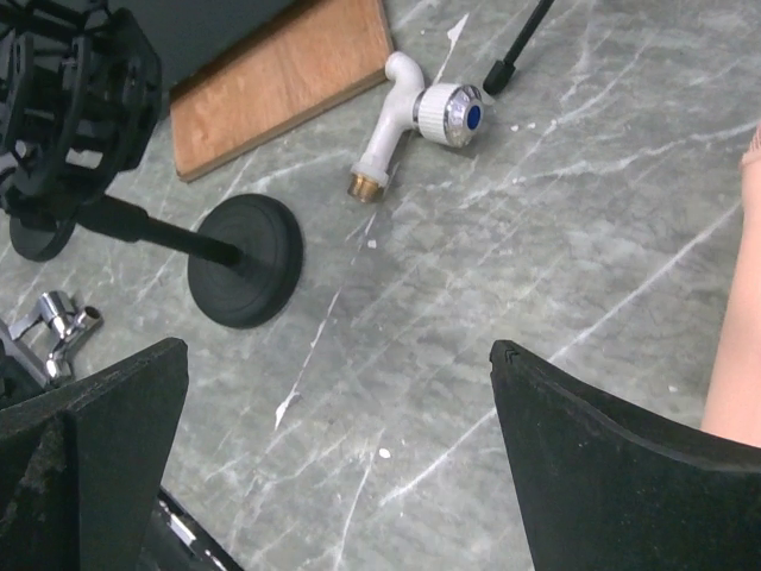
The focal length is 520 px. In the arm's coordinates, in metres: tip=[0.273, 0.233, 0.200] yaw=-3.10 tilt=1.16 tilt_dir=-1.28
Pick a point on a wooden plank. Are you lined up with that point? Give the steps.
Wooden plank: pixel (310, 62)
Where the gripper would land if lowered vertically: (504, 375)
Gap right in the picture ≈ -0.131 m
Gap up in the picture ≈ 0.247 m
Picture right, in the arm's axes = (cos(yaw), sin(yaw)) = (cos(-3.10), sin(-3.10)) = (-0.999, -0.042)
Picture up, in the arm's axes = (-sin(yaw), cos(yaw)) = (0.042, -0.999)
Move = gap right · picture right + gap up · picture up = -0.131 · (-0.999, -0.042) + 0.247 · (0.042, -0.999) = (0.141, -0.241) m
New position = tip + move = (0.273, 0.233) + (0.141, -0.241) = (0.414, -0.008) m
Length of the move = √(0.141² + (-0.241)²) = 0.279 m
Lined up (within 0.02 m)? 0.279 ≥ 0.02, so no
